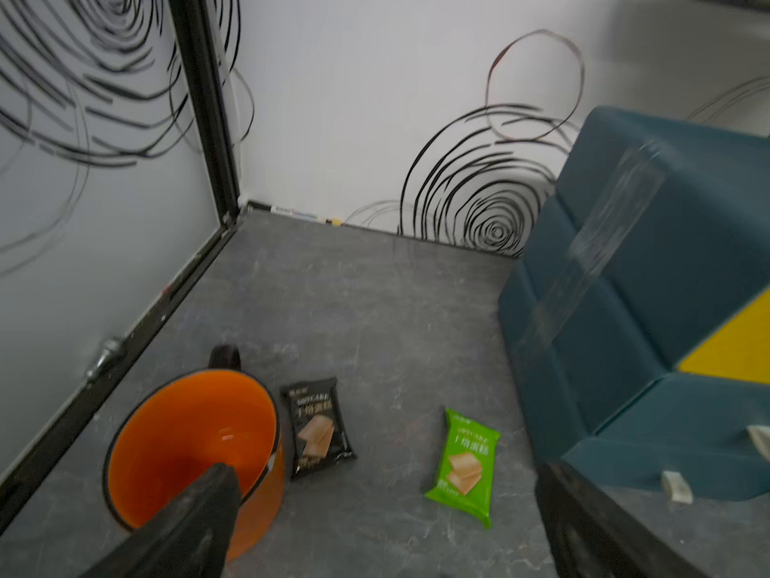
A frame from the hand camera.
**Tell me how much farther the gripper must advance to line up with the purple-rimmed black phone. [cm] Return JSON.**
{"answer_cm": null}

**How far do the fingertips need to slide left or right to match up with the orange mug @ (193, 440) (cm)? Return JSON. Use signs: + is right.**
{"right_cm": -13.8}

**Check whether the camera can see a black packet. Return JSON.**
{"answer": true}

